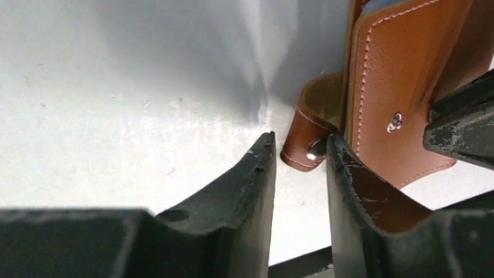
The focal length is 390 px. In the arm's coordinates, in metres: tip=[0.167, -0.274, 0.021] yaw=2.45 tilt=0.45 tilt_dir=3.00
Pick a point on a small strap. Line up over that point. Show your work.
Small strap: pixel (317, 111)
Going straight down, the gripper lands at: (295, 132)
Gap right in the image: about 0.009 m
Gap up in the image: about 0.008 m
Image right, in the arm's axes = (cos(yaw), sin(yaw)) = (cos(2.45), sin(2.45)) = (-0.770, 0.638)
Image up, in the arm's axes = (-sin(yaw), cos(yaw)) = (-0.638, -0.770)
Move = gap right * image right + gap up * image up = 0.009 * (-0.770, 0.638) + 0.008 * (-0.638, -0.770) = (-0.012, 0.000) m
New position = tip + move = (0.167, -0.274) + (-0.012, 0.000) = (0.155, -0.274) m
Distance to move = sqrt((-0.012)^2 + 0.000^2) = 0.012 m
Lined up to begin with (within 0.02 m)? 0.012 < 0.02, so yes
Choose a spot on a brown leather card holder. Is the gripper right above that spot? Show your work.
Brown leather card holder: pixel (429, 8)
Going straight down, the gripper lands at: (295, 132)
Gap right in the image: about 0.043 m
Gap up in the image: about 0.050 m
Image right, in the arm's axes = (cos(yaw), sin(yaw)) = (cos(2.45), sin(2.45)) = (-0.770, 0.638)
Image up, in the arm's axes = (-sin(yaw), cos(yaw)) = (-0.638, -0.770)
Move = gap right * image right + gap up * image up = 0.043 * (-0.770, 0.638) + 0.050 * (-0.638, -0.770) = (-0.065, -0.011) m
New position = tip + move = (0.167, -0.274) + (-0.065, -0.011) = (0.102, -0.285) m
Distance to move = sqrt((-0.065)^2 + (-0.011)^2) = 0.066 m
Lined up (within 0.02 m)? 0.066 >= 0.02, so no
